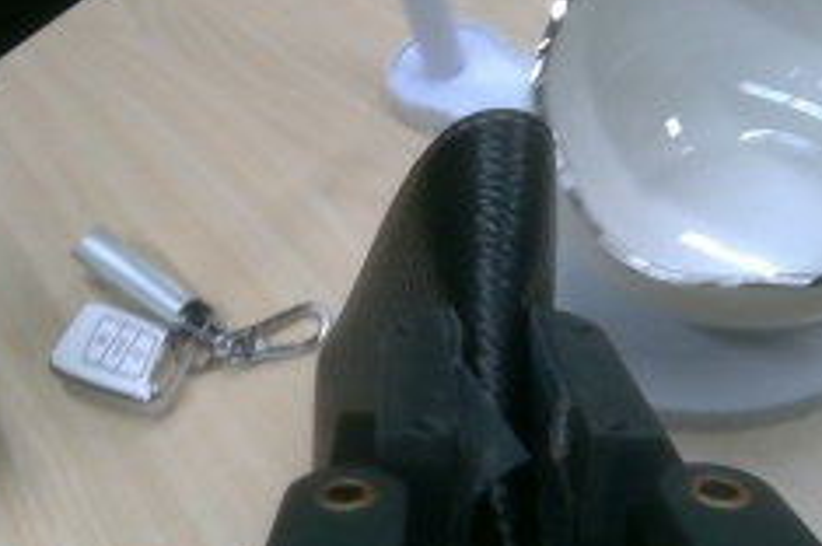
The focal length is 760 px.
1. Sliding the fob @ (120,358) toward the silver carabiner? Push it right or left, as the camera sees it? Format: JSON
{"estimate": "right"}
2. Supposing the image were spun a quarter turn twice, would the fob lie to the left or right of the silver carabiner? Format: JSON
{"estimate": "right"}
